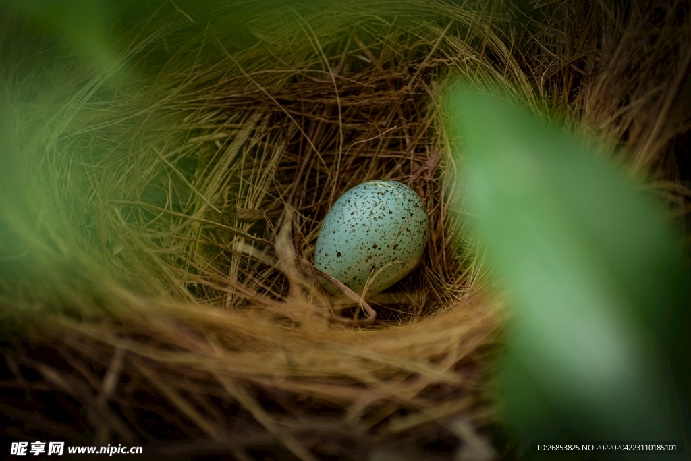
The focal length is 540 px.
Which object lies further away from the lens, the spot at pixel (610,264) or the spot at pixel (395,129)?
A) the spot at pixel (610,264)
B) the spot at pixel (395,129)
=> B
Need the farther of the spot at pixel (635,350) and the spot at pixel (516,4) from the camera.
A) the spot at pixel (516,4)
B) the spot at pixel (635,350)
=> A
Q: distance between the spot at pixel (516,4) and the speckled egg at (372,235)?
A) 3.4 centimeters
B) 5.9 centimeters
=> B
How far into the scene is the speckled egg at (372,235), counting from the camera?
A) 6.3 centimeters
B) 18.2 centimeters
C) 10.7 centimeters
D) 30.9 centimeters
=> C
